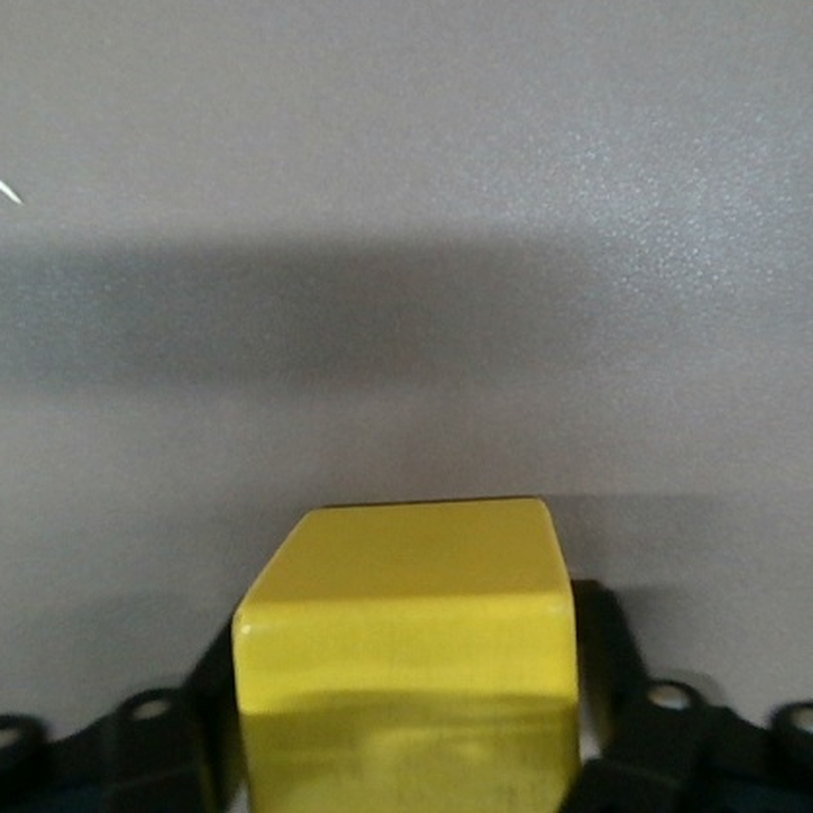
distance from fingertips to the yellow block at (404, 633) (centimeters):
5.8
